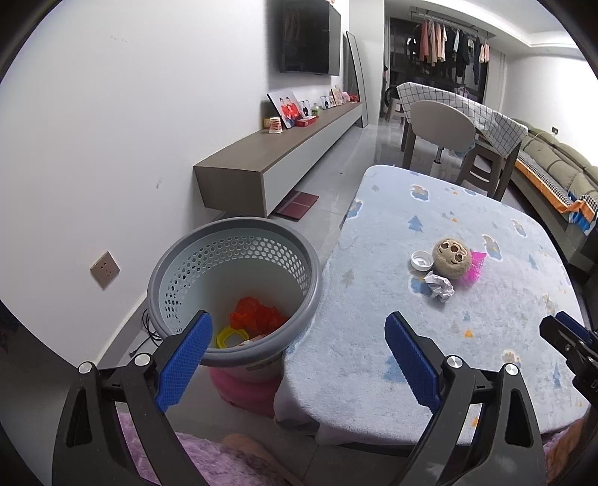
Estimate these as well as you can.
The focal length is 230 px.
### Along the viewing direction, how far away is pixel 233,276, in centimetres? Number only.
46.8

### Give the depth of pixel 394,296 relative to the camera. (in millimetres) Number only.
306

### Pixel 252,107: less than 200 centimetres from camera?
yep

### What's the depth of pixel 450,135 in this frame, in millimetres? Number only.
859

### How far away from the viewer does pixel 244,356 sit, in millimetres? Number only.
229

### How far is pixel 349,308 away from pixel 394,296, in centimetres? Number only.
7.2

